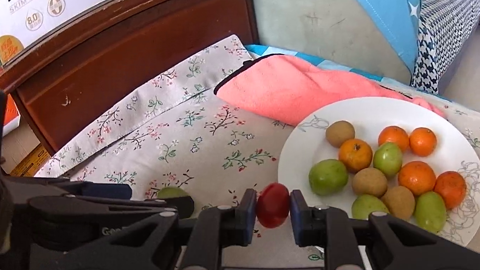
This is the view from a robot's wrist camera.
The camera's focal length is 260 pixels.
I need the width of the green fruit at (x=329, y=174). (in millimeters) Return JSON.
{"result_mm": 33}
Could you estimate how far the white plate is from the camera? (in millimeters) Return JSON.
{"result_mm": 260}
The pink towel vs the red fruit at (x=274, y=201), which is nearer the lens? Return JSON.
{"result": "red fruit"}
